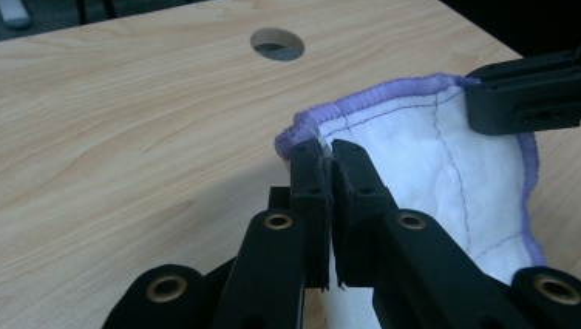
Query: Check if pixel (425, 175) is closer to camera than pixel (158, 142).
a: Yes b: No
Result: a
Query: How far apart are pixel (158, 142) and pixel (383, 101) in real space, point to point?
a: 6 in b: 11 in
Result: a
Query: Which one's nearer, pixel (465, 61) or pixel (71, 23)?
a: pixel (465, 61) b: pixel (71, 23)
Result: a
